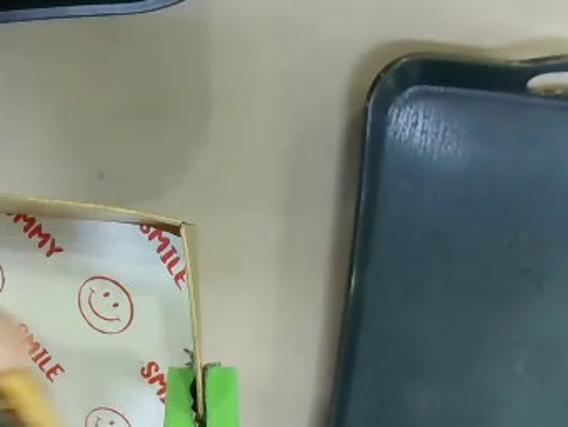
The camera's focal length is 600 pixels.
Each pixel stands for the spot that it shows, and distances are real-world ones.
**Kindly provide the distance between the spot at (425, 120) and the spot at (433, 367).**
16.8 cm.

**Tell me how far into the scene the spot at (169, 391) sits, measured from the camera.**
12.6 cm.

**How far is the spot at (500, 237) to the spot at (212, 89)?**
20.1 cm.

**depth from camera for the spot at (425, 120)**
34.4 cm.

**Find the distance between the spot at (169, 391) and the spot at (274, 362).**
27.5 cm.

